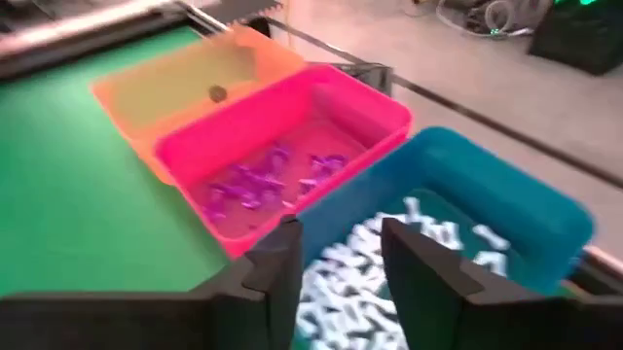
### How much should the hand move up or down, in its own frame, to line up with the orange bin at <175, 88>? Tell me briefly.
Shift 2.4 cm up to line up.

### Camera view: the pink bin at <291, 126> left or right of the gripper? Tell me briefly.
That's left.

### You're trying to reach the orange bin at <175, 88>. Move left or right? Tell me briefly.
Left, judging by the image.

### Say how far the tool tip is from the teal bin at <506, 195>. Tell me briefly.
Around 17.7 cm to the teal bin at <506, 195>.

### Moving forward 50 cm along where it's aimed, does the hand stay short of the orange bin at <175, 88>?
No.

